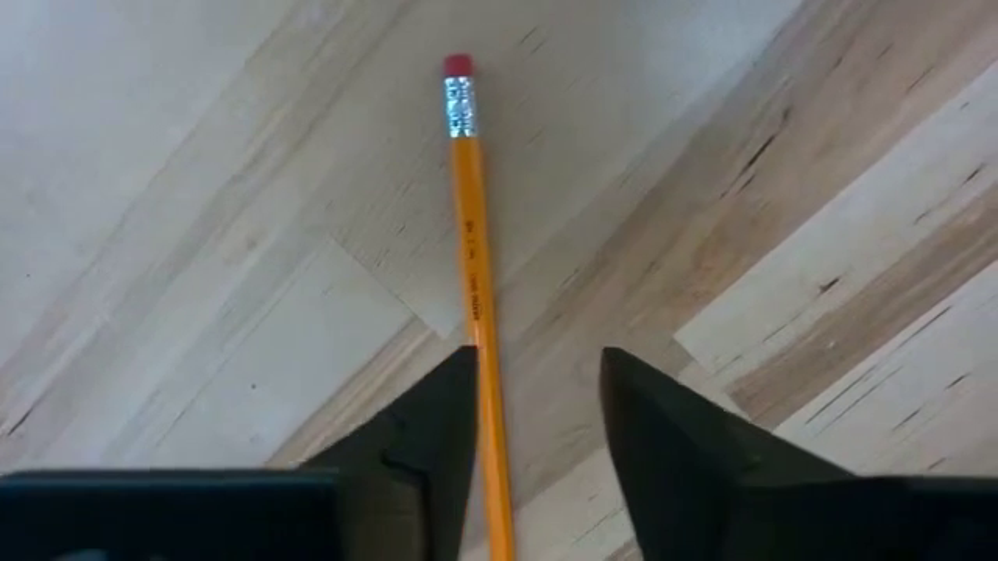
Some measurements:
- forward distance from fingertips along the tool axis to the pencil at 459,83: 3.9 cm
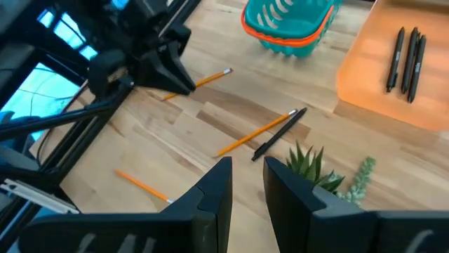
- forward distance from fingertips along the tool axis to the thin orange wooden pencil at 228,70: 44.7 cm
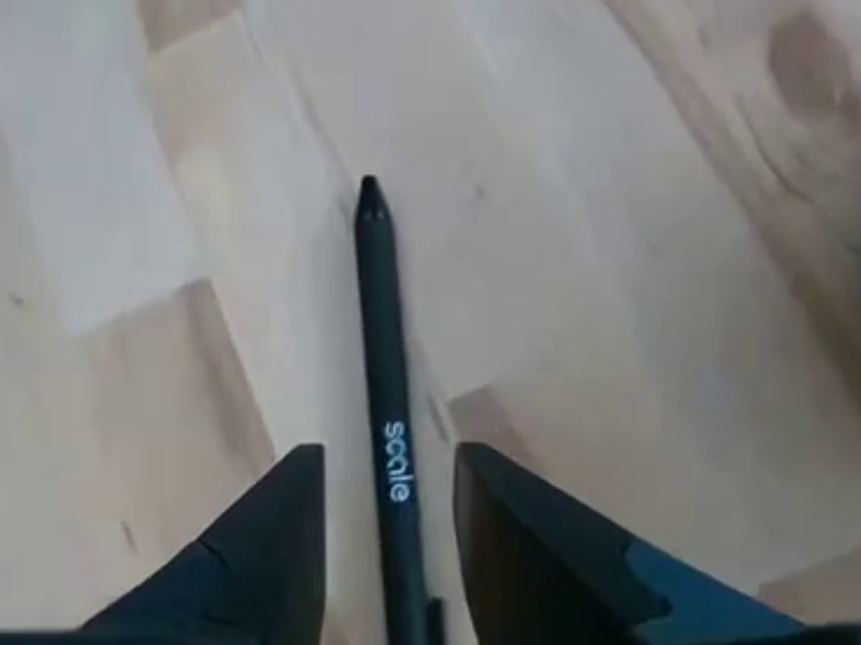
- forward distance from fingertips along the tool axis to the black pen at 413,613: 4.2 cm
